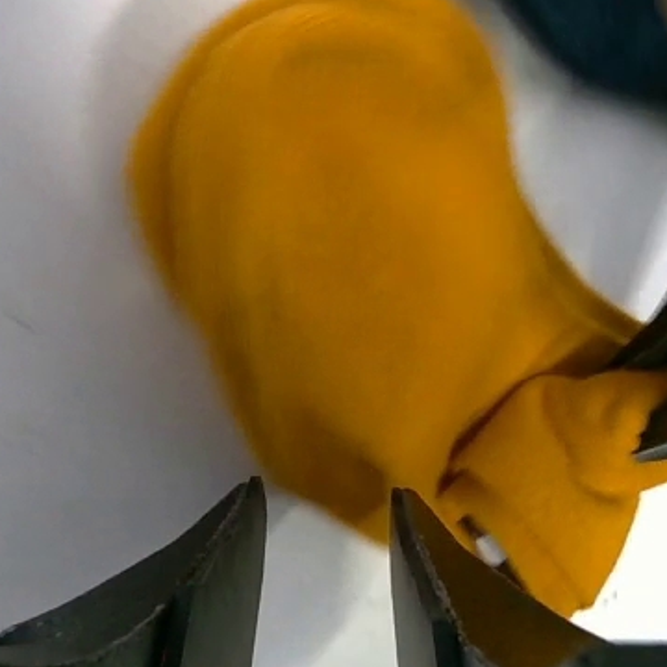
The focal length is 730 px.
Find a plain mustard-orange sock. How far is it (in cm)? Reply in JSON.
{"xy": [401, 334], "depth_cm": 15.4}
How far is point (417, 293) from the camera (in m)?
0.154
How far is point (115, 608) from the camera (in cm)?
8.3
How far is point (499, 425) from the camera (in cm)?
17.9
